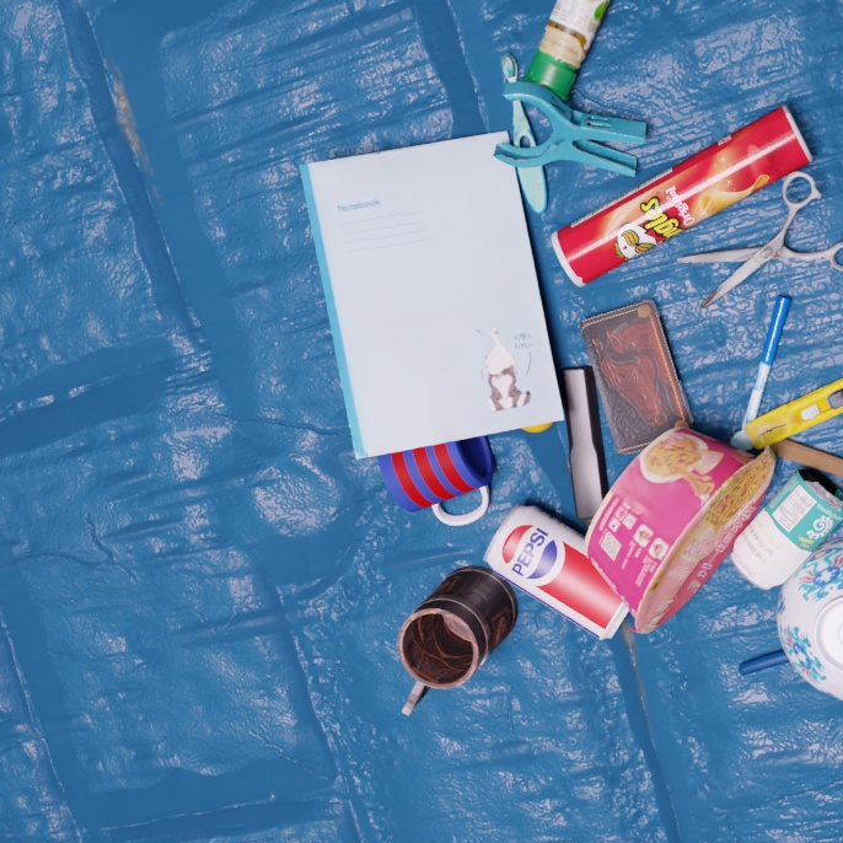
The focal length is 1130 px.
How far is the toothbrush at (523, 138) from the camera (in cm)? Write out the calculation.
Edges: (503, 56), (541, 212)
Real span across the view ≈ 13.6 cm
Span in the image = √((541 - 503)² + (212 - 56)²) = 161 px
Distance = focal length × real span / span in the image = 1130 × 13.6 / 161 = 95.5 cm
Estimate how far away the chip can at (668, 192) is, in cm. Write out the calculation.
Edges: (560, 262), (800, 131)
Real span across the view ≈ 22.3 cm
Span in the image = √((800 - 560)² + (262 - 131)²) = 273 px
Distance = focal length × real span / span in the image = 1130 × 22.3 / 273 = 92.3 cm
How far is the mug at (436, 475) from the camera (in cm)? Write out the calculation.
Edges: (380, 470), (495, 470)
Real span across the view ≈ 10.3 cm
Span in the image = 495 - 380 = 115 px
Distance = focal length × real span / span in the image = 1130 × 10.3 / 115 = 101.2 cm
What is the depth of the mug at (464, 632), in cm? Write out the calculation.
Edges: (514, 594), (401, 711)
Real span across the view ≈ 14.7 cm
Span in the image = √((514 - 401)² + (711 - 594)²) = 163 px
Distance = focal length × real span / span in the image = 1130 × 14.7 / 163 = 101.9 cm
